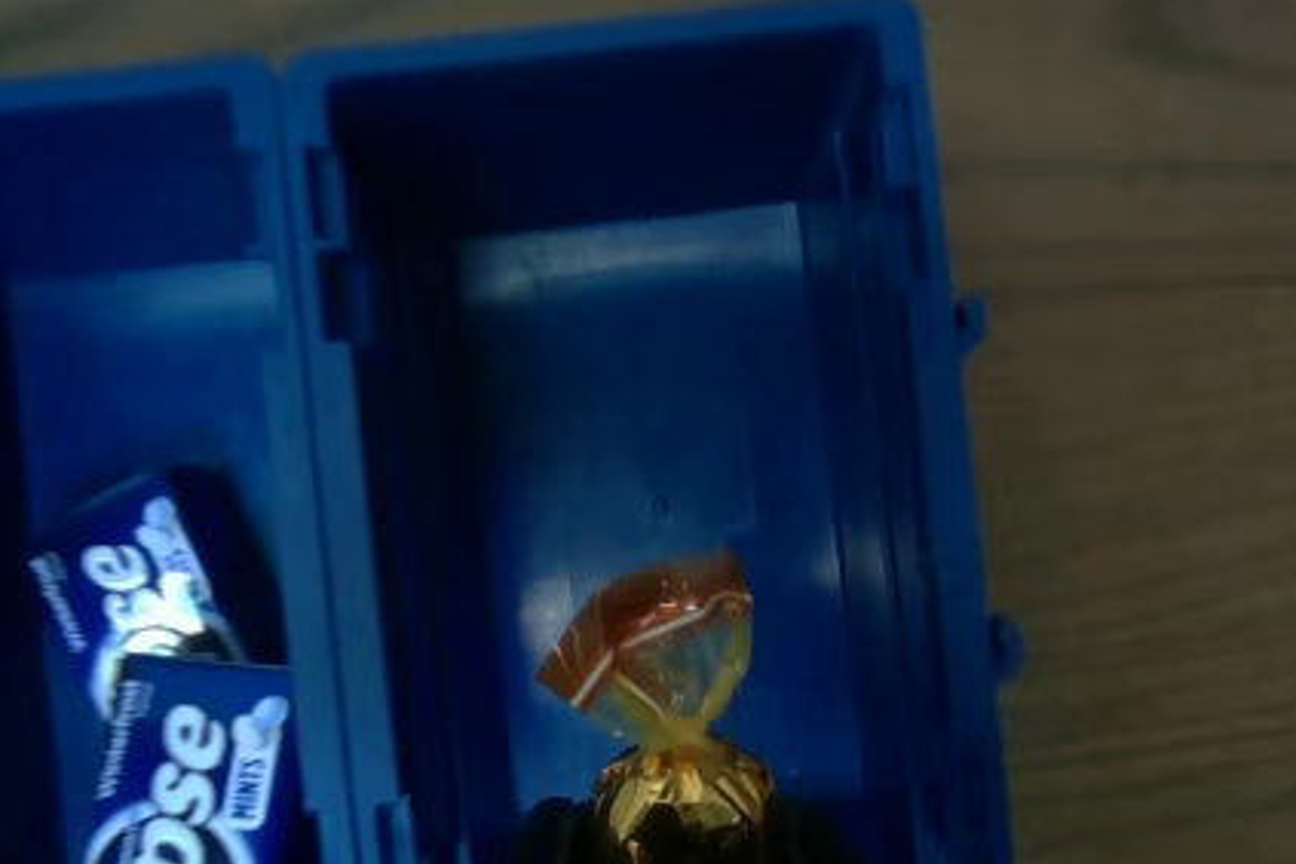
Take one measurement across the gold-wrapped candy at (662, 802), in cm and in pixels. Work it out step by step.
Actual size ≈ 1.6 cm
Edges: (594, 811), (773, 788)
Size in the image = √((773 − 594)² + (811 − 788)²) = 180 px
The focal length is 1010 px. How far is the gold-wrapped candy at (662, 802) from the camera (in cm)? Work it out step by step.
Distance = focal length × actual size / size in the image = 1010 × 1.6 / 180 = 9.0 cm
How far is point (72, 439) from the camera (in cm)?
22.4
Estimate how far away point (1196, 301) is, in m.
0.241
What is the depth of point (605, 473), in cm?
22.9
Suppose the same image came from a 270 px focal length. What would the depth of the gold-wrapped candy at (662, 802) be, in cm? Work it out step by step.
Distance = focal length × actual size / size in the image = 270 × 1.6 / 180 = 2.4 cm
